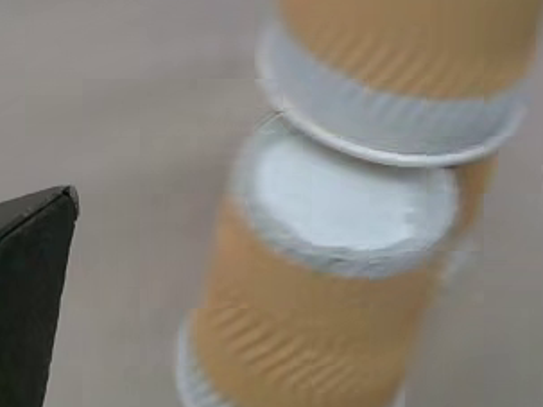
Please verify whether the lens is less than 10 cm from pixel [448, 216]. nope
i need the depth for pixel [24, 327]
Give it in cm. 7.9 cm
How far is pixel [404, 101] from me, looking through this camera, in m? 0.152 m
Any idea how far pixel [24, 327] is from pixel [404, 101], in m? 0.099 m
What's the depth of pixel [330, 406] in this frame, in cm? 17.9 cm
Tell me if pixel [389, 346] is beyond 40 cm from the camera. nope
